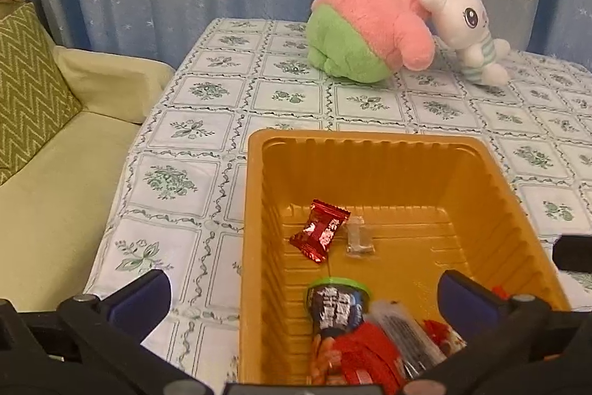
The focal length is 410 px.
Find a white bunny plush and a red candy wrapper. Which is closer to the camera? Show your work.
White bunny plush: pixel (457, 11), depth ≈ 50.1 cm
Red candy wrapper: pixel (314, 241), depth ≈ 32.3 cm
Compare the depths: 32.3 < 50.1
Closer to the camera: red candy wrapper
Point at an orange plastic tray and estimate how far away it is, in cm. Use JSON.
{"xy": [436, 201], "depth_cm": 37.5}
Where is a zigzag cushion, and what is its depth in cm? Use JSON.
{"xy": [3, 90], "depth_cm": 79.9}
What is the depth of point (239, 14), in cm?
92.3
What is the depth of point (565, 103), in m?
0.58
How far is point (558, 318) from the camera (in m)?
0.08
